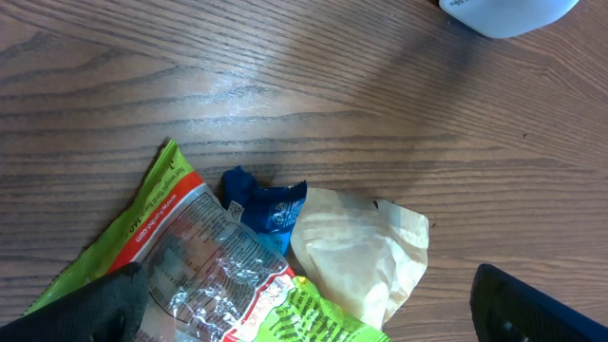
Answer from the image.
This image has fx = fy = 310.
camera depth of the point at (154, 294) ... 0.091 m
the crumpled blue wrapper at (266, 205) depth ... 0.182 m
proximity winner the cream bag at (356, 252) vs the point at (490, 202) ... the cream bag at (356, 252)
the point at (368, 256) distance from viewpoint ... 0.204 m
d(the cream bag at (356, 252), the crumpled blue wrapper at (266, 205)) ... 0.070 m
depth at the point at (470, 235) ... 0.319 m
